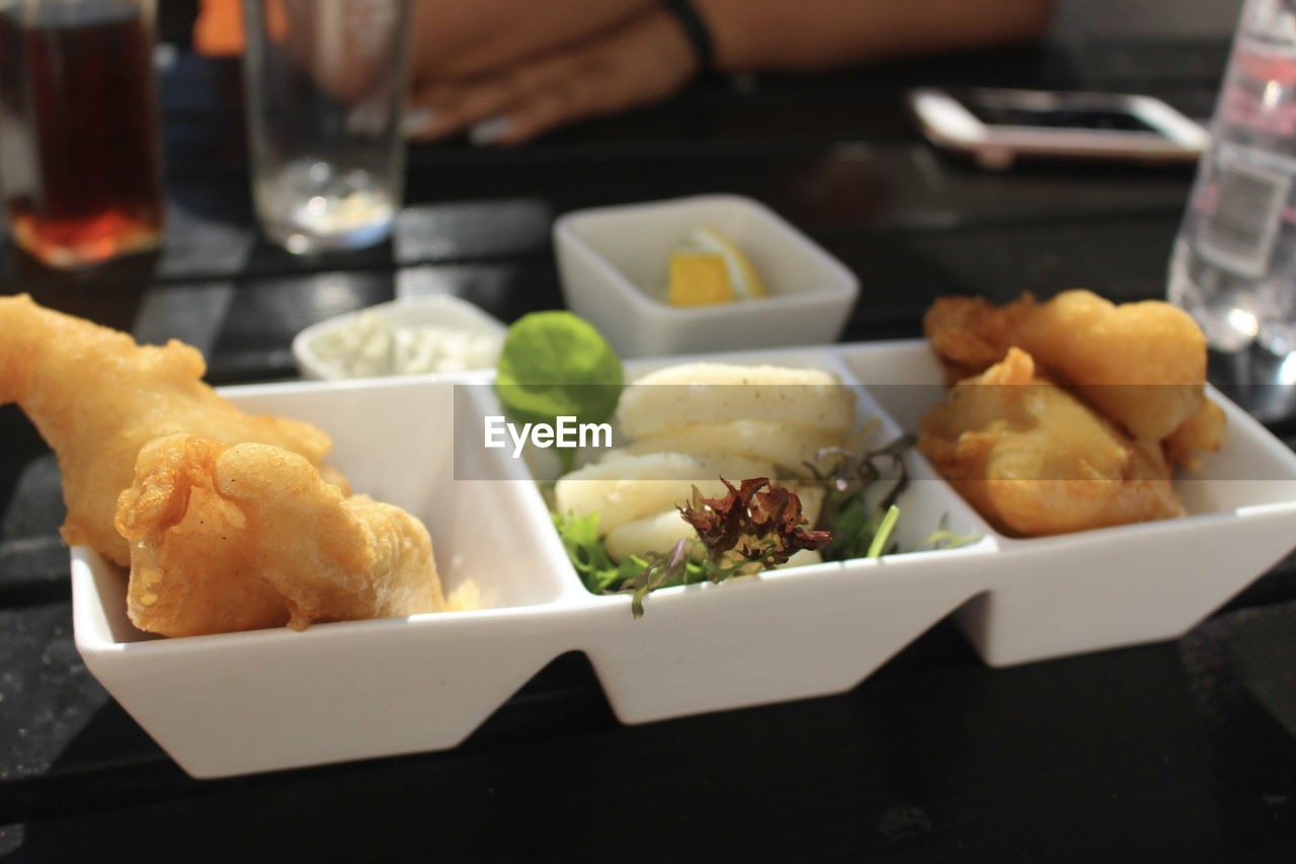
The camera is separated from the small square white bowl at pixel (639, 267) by 64.3 cm.
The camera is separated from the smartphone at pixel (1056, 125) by 80.1 cm.
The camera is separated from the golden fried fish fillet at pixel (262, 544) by 42.7 cm.
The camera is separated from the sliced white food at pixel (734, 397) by 50.2 cm.
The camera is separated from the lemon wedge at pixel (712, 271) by 58.5 cm.
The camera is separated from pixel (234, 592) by 43.2 cm.
